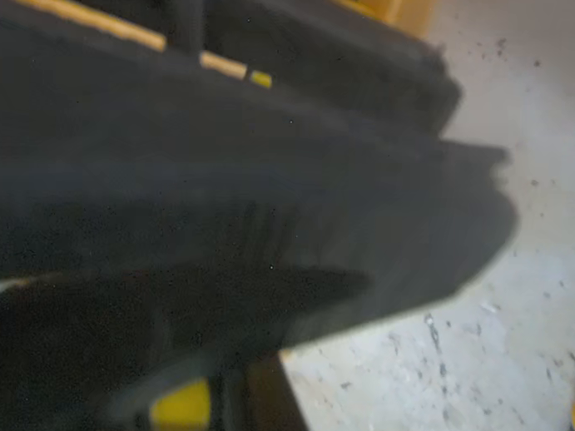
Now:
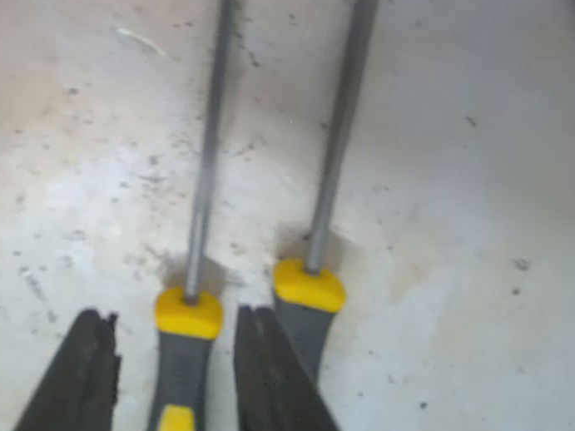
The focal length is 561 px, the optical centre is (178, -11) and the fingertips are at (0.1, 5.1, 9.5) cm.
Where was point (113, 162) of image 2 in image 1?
[557, 260]
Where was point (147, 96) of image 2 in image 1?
out of view
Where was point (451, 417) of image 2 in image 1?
out of view
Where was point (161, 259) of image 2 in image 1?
out of view
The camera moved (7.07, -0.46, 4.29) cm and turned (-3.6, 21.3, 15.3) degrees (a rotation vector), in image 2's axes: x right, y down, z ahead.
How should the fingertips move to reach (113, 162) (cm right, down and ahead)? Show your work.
Match in image 1: (557, 260)
Lens distortion: small
Corrected for the turn = (557, 260) rotated by (3.6, -21.3, -15.3) degrees = (343, 114)
Parallax in x = 343 - 113 = 230 px
Pixels from centre = 343 - 178 = 165 px
Depth = (focal length × move right - pixels from centre × move ahead) / parallax = (561 × 7.07 - 165 × 4.29) / 230 = (3966.27 - 707.85) / 230 = 3258.42 / 230 = 14.2 cm
Right of the camera ≈ -1.7 cm
Down from the camera ≈ 4.1 cm
Offset = (right, down, depth) - fingertips = (-1.7, 4.1, 14.2) - (0.1, 5.1, 9.5) = (-1.8, -1.0, 4.7) cm
If I closed now, would that point be between the fingertips? no
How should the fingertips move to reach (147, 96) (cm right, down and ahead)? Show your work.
Match in image 1: out of view, so can't triangulate
Depth by eye ≈ 13.9 cm
Right of the camera ≈ -0.8 cm
Down from the camera ≈ 2.5 cm
Offset = (right, down, depth) - fingertips = (-0.8, 2.5, 13.9) - (0.1, 5.1, 9.5) = (-0.9, -2.6, 4.4) cm
If I closed now, would that point be between the fingertips? no
